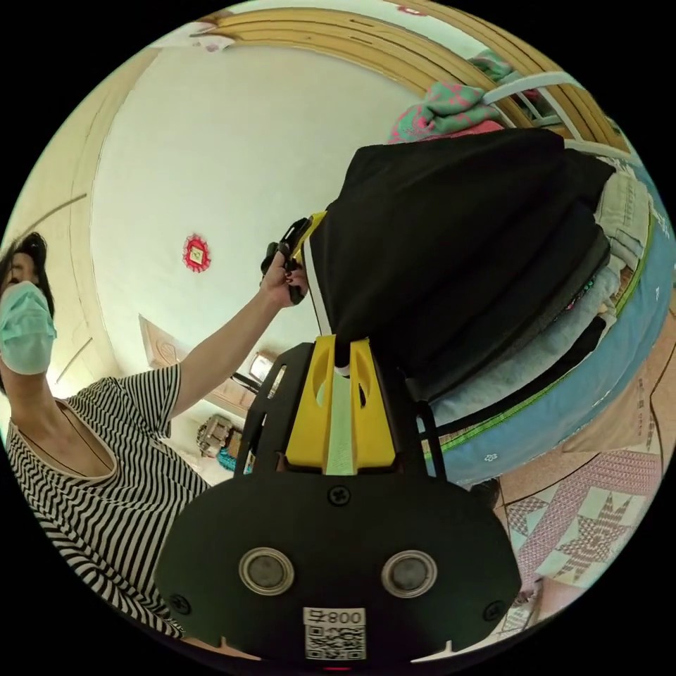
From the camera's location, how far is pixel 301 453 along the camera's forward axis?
0.06 metres

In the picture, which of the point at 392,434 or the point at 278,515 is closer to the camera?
the point at 278,515

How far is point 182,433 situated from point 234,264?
3.13 m

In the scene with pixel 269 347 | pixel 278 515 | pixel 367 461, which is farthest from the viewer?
pixel 269 347

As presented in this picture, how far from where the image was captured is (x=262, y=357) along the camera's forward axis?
1637 mm

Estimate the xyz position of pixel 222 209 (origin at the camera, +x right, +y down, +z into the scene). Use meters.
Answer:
(-0.688, -0.771, 0.871)

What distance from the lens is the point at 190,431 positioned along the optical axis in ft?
8.51

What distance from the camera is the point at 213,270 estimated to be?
1.15m

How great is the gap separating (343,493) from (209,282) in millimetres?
1594

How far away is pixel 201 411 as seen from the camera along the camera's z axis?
111.81 inches

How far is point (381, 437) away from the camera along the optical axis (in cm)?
6.6

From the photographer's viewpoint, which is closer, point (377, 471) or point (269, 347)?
point (377, 471)

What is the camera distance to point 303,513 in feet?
0.13

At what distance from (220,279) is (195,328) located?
0.69m

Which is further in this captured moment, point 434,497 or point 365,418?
point 365,418

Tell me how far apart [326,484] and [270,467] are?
0.068ft

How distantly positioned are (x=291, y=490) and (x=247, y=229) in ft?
4.17

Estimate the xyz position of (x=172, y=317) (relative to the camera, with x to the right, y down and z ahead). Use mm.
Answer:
(-1620, -247, 1477)

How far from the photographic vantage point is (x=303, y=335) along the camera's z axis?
4.992 ft

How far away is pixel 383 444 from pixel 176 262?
173.1cm

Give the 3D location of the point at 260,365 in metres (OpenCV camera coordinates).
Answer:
(-0.743, 0.205, 1.710)

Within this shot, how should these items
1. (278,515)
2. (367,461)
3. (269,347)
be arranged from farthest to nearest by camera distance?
(269,347), (367,461), (278,515)

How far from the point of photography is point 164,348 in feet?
6.07
